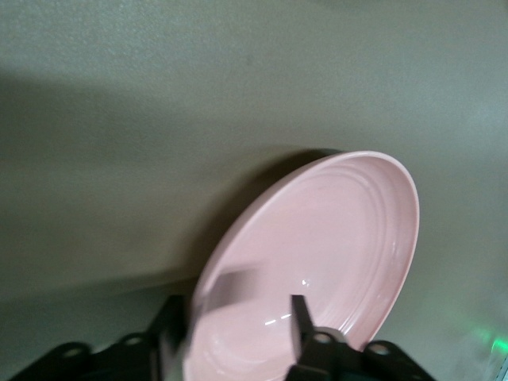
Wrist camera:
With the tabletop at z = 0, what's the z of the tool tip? The tips are 0.019 m up.
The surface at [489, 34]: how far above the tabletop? Its height is 0.000 m.
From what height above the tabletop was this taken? It's 0.130 m up.
